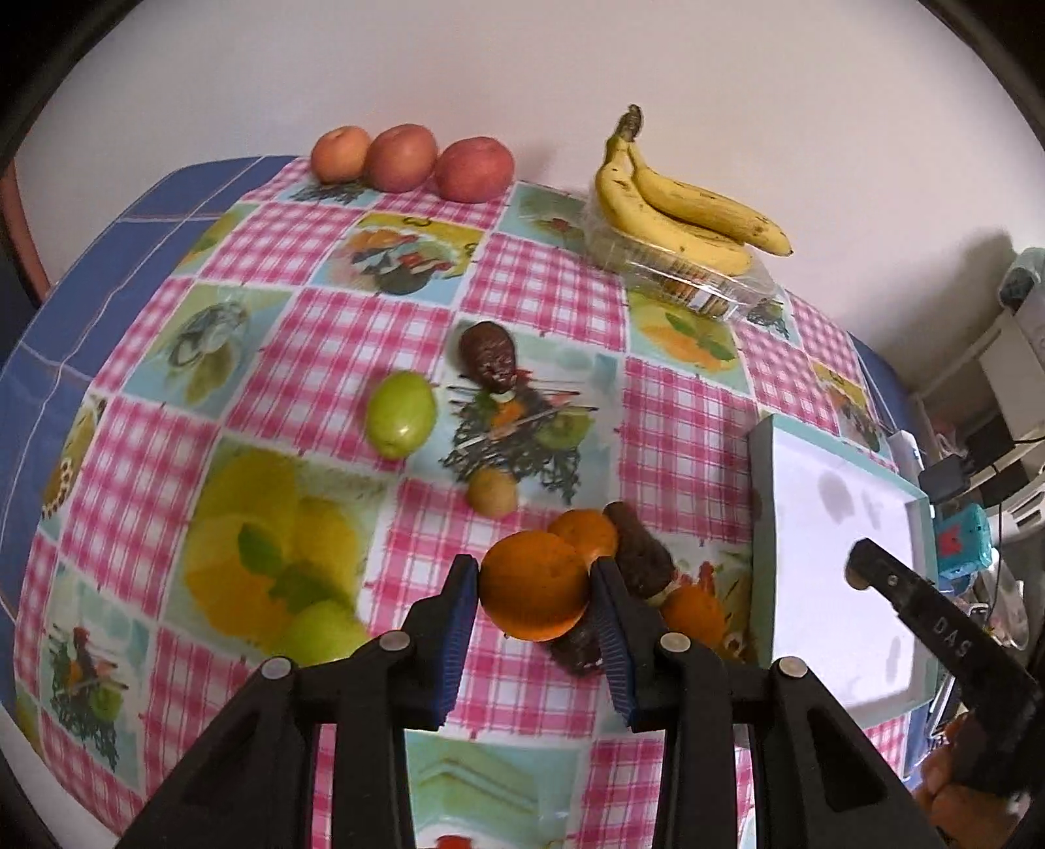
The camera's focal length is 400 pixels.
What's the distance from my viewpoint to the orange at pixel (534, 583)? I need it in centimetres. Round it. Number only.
11
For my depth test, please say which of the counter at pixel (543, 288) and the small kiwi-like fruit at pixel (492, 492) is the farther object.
counter
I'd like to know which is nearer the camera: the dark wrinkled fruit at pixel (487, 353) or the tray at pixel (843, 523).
dark wrinkled fruit
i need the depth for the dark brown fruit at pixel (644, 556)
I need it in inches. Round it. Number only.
8
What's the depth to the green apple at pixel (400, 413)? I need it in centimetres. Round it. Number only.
19
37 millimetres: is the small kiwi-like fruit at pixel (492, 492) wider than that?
No.
